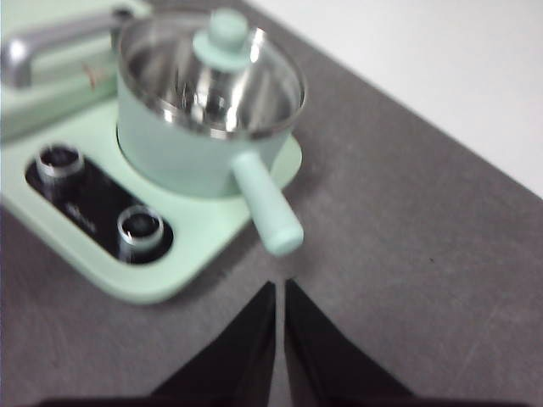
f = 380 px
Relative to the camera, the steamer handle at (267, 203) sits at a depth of 28.8 cm.
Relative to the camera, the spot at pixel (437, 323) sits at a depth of 42.6 cm.
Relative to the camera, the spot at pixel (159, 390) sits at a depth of 7.0 cm.
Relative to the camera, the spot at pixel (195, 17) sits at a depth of 35.2 cm.
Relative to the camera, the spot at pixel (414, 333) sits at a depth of 40.8 cm.
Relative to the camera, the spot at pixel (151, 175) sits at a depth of 33.3 cm.
